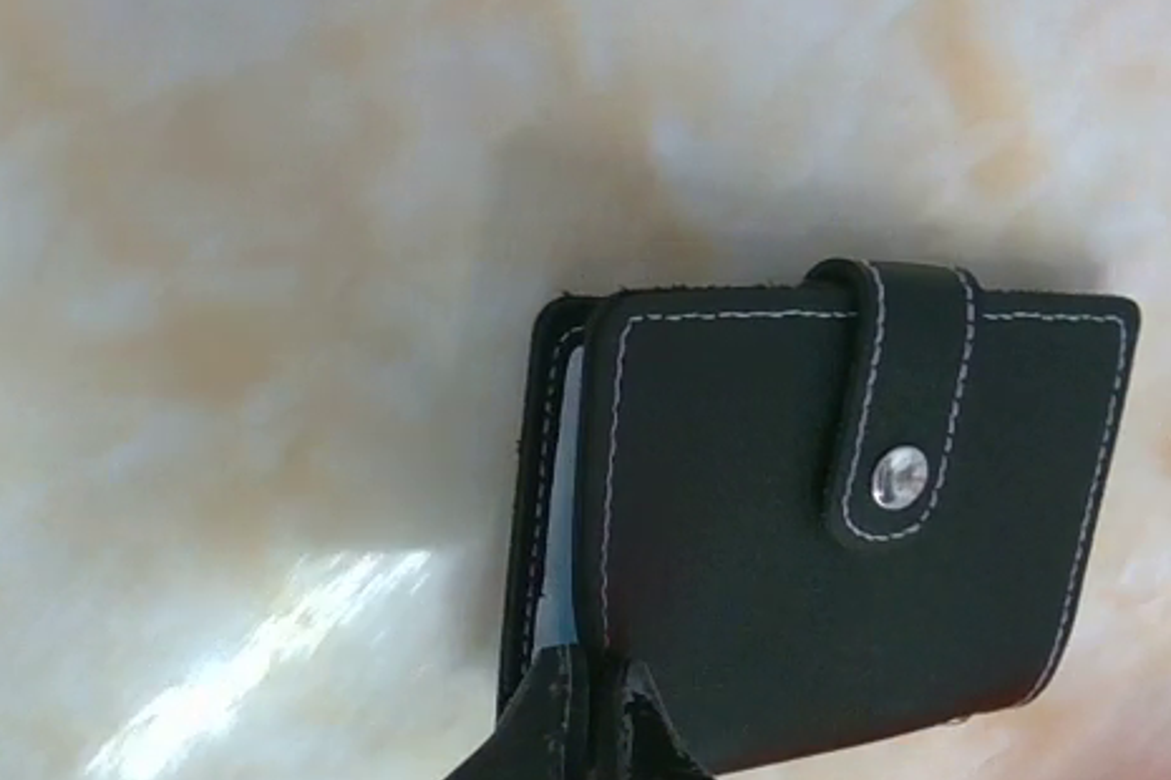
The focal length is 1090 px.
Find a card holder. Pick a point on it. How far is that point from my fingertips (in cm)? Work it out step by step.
Where the fingertips would meet: at (589, 685), depth: about 14.9 cm
Card holder: at (819, 449), depth: about 15.3 cm
Forward = object depth - fingertip depth = 15.3 - 14.9 = 0.4 cm
Right of the fingertips: about 3.2 cm
Down from the fingertips: about -3.3 cm
Distance = sqrt(forward^2 + right^2 + down^2) = sqrt(0.4^2 + 3.2^2 + (-3.3)^2) = 4.6 cm
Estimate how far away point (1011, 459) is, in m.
0.170
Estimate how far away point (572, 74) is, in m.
0.137
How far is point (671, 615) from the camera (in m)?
0.151
